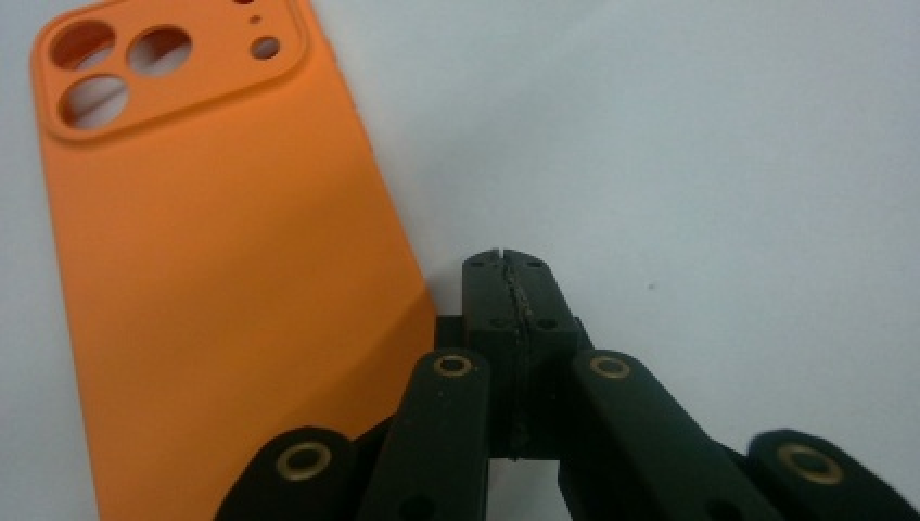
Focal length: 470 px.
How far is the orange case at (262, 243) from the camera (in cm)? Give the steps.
Physical size: about 7.7 cm
Edge pixels: (61, 275), (397, 222)
Size in pixels = sqrt((397 - 61)^2 + (275 - 222)^2) = 340 px
Depth = focal length * physical size / size in pixels = 470 * 7.7 / 340 = 10.6 cm
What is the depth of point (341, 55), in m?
0.139
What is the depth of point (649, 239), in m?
0.122
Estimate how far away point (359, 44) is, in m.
0.140
